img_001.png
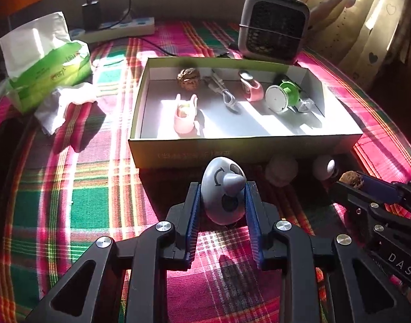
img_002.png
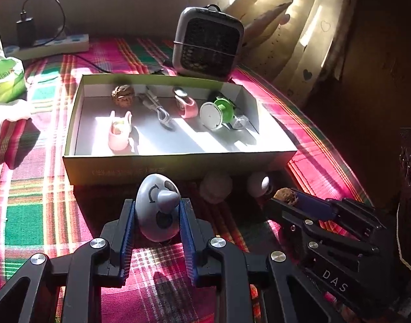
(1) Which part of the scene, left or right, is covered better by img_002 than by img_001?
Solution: Right.
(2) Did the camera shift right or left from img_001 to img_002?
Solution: Right.
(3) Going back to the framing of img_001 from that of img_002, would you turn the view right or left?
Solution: Left.
